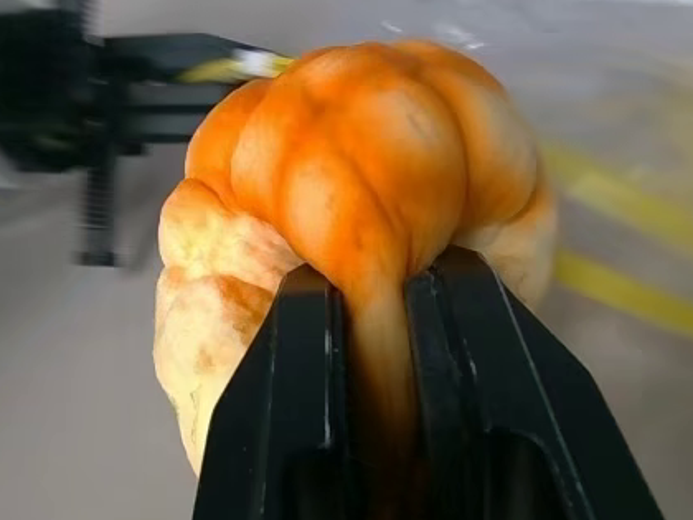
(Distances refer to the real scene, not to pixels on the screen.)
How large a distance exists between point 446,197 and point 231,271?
0.111ft

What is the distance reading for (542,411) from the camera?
2.55 inches

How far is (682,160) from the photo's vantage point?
203 mm

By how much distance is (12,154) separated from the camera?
205 millimetres

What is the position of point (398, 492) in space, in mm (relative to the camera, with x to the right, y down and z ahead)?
(6, 25, 73)

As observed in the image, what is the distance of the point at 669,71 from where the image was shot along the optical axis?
0.225 m

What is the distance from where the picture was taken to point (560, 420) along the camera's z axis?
2.53 inches

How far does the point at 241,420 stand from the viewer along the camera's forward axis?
0.066 m

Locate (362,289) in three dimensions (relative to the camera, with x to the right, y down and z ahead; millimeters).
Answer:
(2, 3, 78)

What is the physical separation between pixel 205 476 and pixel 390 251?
0.108ft

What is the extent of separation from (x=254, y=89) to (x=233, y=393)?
5.9 centimetres

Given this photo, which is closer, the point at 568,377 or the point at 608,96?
the point at 568,377

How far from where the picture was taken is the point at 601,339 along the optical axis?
17.3cm

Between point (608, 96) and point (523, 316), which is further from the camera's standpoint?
point (608, 96)

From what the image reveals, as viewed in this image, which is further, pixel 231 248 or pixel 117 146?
pixel 117 146

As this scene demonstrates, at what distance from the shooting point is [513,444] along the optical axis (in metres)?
0.063

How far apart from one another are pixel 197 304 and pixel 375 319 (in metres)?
0.033

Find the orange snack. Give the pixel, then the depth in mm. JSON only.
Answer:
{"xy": [367, 175], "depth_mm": 82}
